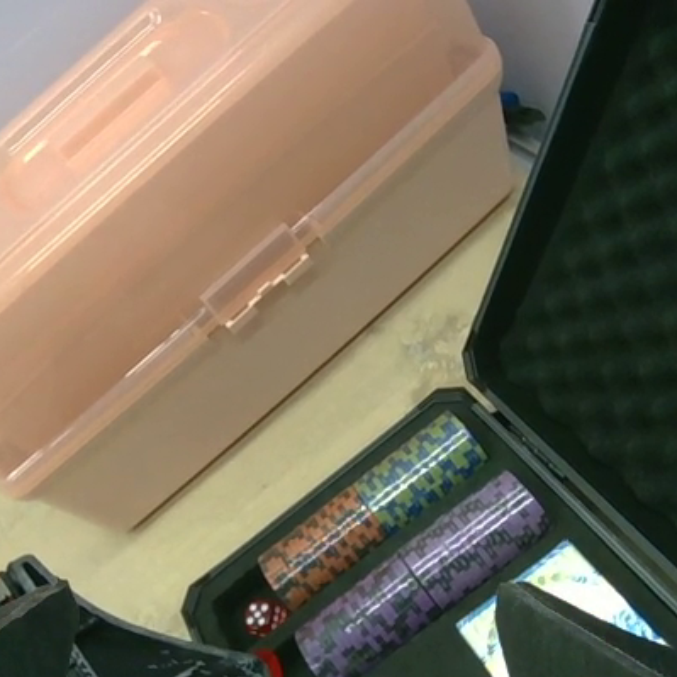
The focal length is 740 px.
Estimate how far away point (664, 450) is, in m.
0.328
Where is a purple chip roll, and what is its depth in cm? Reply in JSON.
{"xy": [491, 526], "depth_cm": 34.9}
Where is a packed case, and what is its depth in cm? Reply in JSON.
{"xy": [160, 250], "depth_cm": 42.6}
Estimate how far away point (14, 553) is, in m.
0.604
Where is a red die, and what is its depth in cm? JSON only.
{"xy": [265, 611], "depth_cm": 40.8}
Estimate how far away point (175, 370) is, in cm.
46.3
